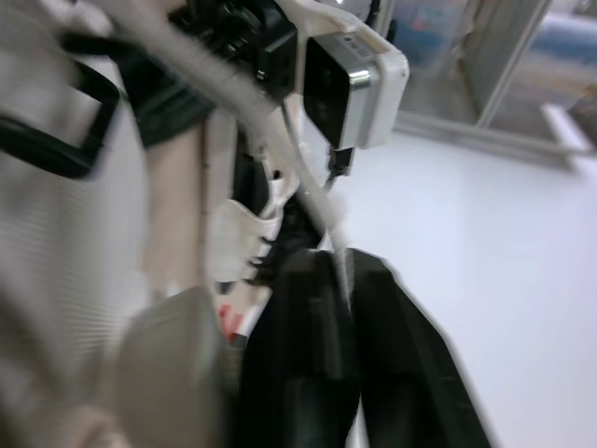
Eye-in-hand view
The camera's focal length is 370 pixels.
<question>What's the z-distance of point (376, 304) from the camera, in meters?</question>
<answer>0.067m.</answer>
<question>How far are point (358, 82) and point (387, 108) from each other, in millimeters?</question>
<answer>19mm.</answer>
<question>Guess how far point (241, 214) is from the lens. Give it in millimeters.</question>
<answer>338mm.</answer>
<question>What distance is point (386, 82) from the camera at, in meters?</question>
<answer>0.140m.</answer>
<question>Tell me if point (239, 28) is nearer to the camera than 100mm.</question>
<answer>No.</answer>
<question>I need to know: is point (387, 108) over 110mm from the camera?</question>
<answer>Yes.</answer>
